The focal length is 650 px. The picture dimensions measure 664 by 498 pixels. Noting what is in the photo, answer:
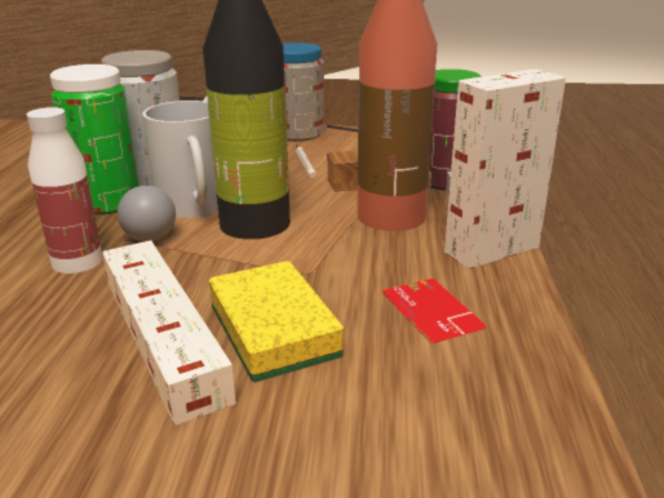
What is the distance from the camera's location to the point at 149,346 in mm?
454

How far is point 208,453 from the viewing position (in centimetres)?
41.3

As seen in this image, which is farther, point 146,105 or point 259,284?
point 146,105

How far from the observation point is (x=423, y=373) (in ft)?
1.576

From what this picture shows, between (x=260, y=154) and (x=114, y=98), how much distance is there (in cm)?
17.7

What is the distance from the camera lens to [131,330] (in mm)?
523

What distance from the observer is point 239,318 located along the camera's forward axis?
1.623 ft

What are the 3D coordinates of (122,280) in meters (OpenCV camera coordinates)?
(-0.170, 0.026, 0.531)

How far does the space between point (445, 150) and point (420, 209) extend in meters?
0.106

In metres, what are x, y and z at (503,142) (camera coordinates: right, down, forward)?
(0.150, -0.093, 0.567)

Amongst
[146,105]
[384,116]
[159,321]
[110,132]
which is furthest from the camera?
[146,105]

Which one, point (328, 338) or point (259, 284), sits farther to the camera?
point (259, 284)

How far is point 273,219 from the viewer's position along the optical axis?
668 mm

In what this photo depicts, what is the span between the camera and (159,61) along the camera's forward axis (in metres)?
0.729

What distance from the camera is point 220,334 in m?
0.525

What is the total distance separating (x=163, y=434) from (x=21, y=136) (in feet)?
2.328

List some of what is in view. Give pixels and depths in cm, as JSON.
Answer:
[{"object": "card", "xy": [433, 310], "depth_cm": 55.3}, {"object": "box", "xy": [169, 333], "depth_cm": 46.6}, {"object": "mug", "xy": [181, 154], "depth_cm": 68.3}]

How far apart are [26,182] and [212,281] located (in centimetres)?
40.3
